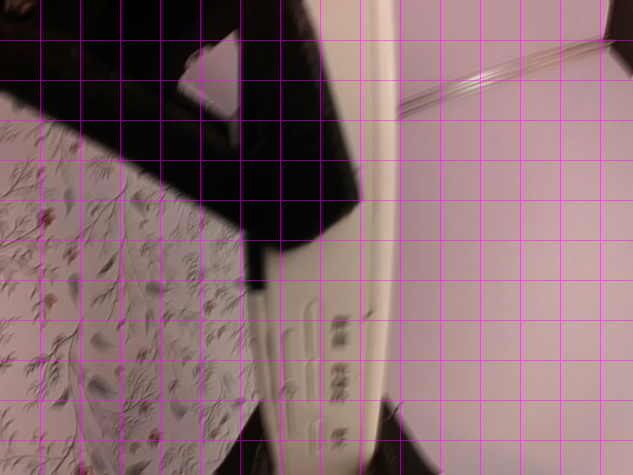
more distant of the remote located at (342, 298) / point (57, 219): Point (57, 219).
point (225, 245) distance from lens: 52.2cm.
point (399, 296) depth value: 66.9cm.
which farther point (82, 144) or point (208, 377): Point (208, 377).
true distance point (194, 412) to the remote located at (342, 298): 39.5cm.
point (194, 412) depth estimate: 35.3cm.
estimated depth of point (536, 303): 53.6cm.
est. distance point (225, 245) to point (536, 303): 57.0cm.
